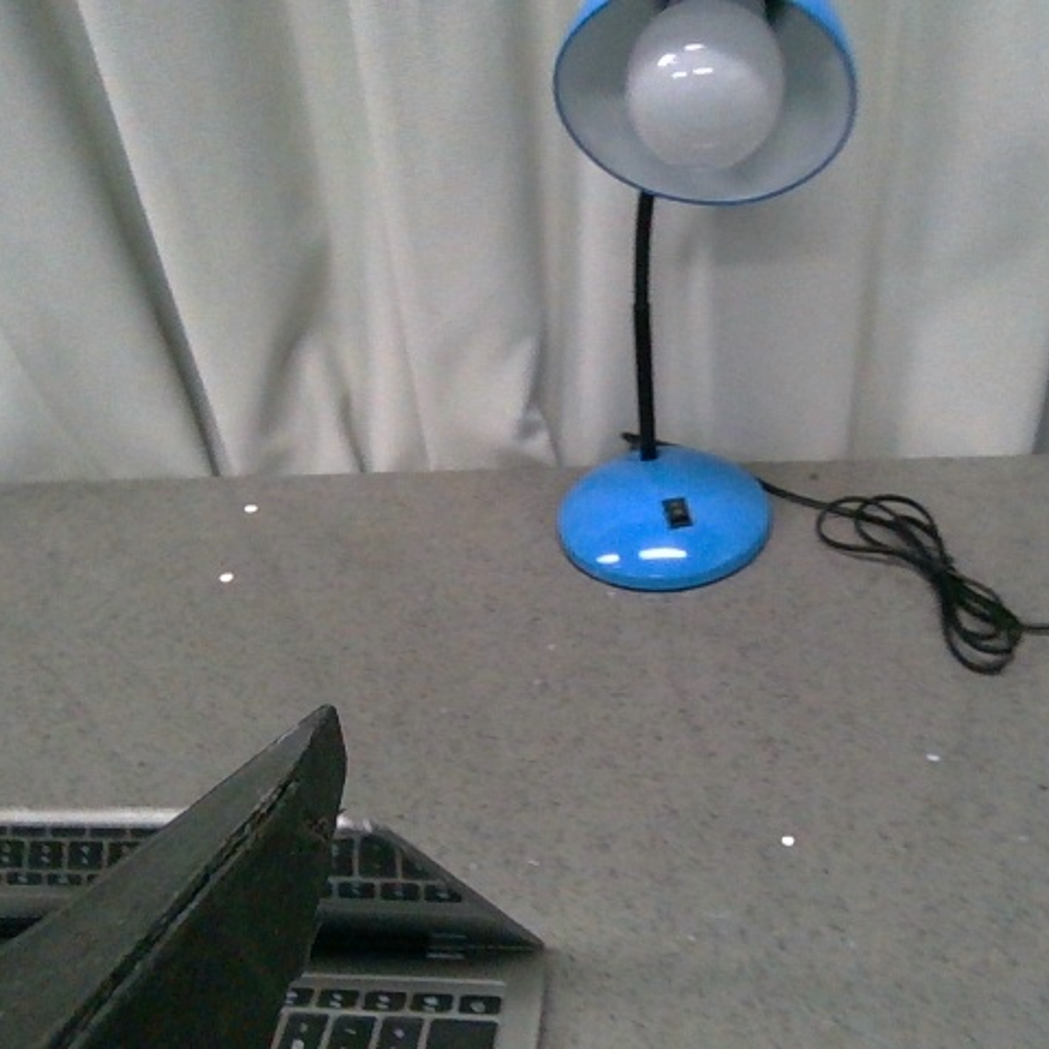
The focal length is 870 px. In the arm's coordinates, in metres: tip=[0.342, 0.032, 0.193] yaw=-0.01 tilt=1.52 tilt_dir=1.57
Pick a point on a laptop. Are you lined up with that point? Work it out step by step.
Laptop: at (418, 967)
Spot straight below the gripper: below the image
Offset right in the image ~ -0.113 m
Offset up in the image ~ 0.124 m
Image right, in the arm's axes = (cos(yaw), sin(yaw)) = (cos(-0.01), sin(-0.01)) = (1.000, -0.010)
Image up, in the arm's axes = (-sin(yaw), cos(yaw)) = (0.010, 1.000)
Move = offset right * image right + offset up * image up = -0.113 * (1.000, -0.010) + 0.124 * (0.010, 1.000) = (-0.112, 0.125) m
New position = tip + move = (0.342, 0.032) + (-0.112, 0.125) = (0.230, 0.157) m
Distance to move = sqrt((-0.112)**2 + 0.125**2) = 0.168 m
Lined up (within 0.02 m)? 0.168 >= 0.02, so no
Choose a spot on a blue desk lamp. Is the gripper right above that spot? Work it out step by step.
Blue desk lamp: at (700, 99)
Spot straight below the gripper: below the image
Offset right in the image ~ 0.027 m
Offset up in the image ~ 0.283 m
Image right, in the arm's axes = (cos(yaw), sin(yaw)) = (cos(-0.01), sin(-0.01)) = (1.000, -0.010)
Image up, in the arm's axes = (-sin(yaw), cos(yaw)) = (0.010, 1.000)
Move = offset right * image right + offset up * image up = 0.027 * (1.000, -0.010) + 0.283 * (0.010, 1.000) = (0.030, 0.283) m
New position = tip + move = (0.342, 0.032) + (0.030, 0.283) = (0.372, 0.315) m
Distance to move = sqrt(0.030**2 + 0.283**2) = 0.285 m
Lined up (within 0.02 m)? 0.285 >= 0.02, so no
